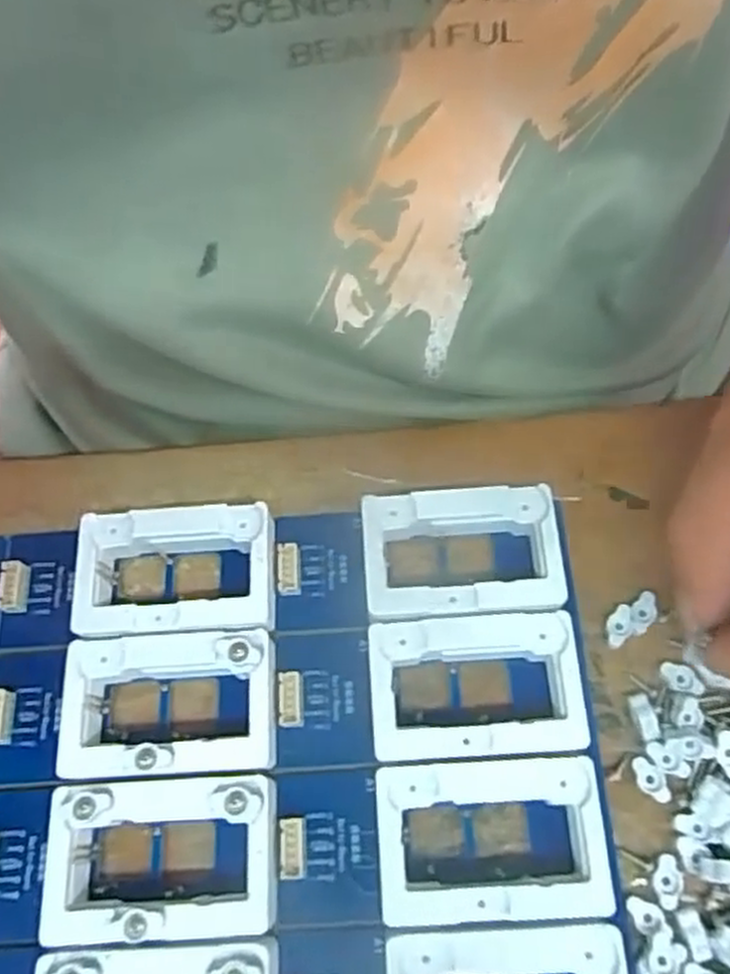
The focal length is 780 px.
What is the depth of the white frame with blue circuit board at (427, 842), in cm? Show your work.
Edges: (279, 849), (609, 836)
Physical size ≈ 9.2 cm
Apparent size = √((609 - 279)² + (849 - 836)²) = 330 px
Depth = focal length · physical size / apparent size = 780 · 9.2 / 330 = 21.7 cm
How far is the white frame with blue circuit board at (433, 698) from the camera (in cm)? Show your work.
Edges: (275, 698), (583, 682)
Physical size ≈ 9.2 cm
Apparent size = √((583 - 275)² + (698 - 682)²) = 308 px
Depth = focal length · physical size / apparent size = 780 · 9.2 / 308 = 23.3 cm
